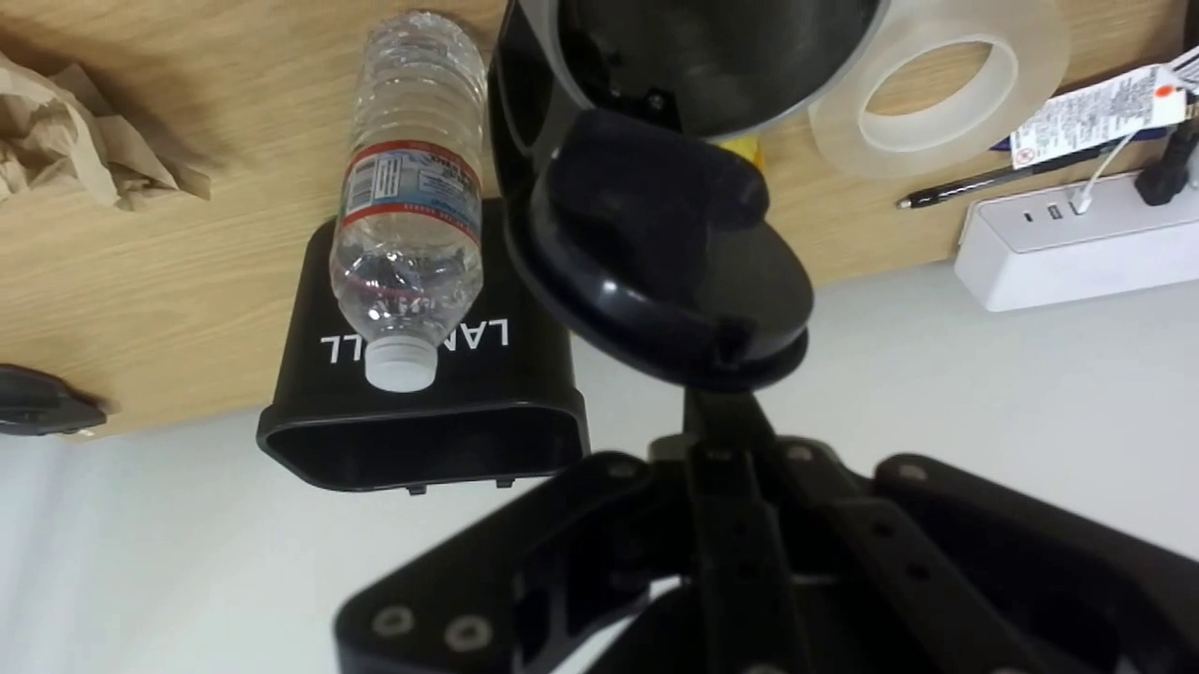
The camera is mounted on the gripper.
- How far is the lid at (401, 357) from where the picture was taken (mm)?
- ~279 mm
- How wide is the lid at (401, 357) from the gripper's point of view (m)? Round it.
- ~0.03 m
